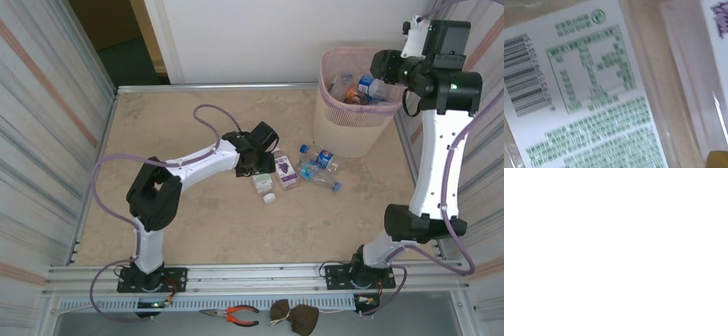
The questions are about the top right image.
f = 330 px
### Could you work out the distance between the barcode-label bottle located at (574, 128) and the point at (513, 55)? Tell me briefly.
About 1.4 in.

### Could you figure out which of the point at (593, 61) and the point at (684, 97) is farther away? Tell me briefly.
That would be the point at (684, 97).

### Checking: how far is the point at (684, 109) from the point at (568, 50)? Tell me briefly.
About 3.5 in apart.

